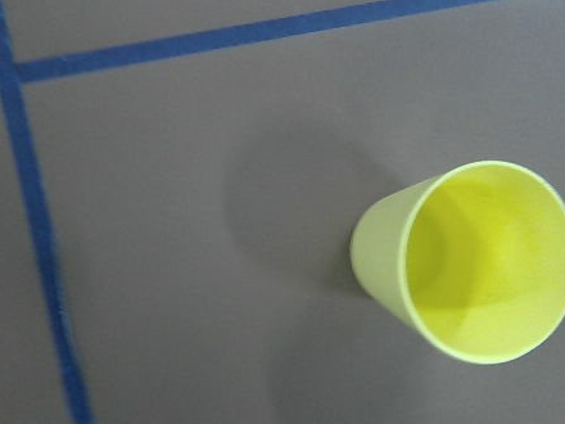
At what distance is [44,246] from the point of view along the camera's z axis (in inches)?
10.57

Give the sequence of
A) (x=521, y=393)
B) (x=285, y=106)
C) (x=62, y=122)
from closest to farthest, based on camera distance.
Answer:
(x=62, y=122) < (x=285, y=106) < (x=521, y=393)

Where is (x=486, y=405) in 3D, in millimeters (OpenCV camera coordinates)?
(107, 102, 317)

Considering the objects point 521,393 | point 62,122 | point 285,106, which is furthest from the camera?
point 521,393

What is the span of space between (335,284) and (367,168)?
0.198 ft

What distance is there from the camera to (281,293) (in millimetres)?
293

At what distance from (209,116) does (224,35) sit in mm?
40

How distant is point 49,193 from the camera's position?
26.9 centimetres

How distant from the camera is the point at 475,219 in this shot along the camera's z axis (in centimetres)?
29.0

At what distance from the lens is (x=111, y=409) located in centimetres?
27.5

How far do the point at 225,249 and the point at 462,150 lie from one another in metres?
0.135

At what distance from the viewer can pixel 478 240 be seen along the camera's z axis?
291mm

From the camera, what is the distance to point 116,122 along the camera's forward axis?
27.5 centimetres

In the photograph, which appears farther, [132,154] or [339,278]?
[339,278]

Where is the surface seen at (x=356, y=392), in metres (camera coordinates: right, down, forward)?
(0.037, 0.090, 0.301)

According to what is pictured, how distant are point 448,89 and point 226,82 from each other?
4.62 inches

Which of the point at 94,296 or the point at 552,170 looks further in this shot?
the point at 552,170

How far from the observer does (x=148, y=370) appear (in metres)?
0.278

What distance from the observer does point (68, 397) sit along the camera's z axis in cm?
27.1

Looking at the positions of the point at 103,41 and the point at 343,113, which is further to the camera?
the point at 343,113

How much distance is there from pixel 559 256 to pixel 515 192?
33 mm

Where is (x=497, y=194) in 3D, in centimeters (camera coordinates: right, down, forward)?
(9.6, -0.8, 26.7)

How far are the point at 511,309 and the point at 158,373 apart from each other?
16.3 centimetres
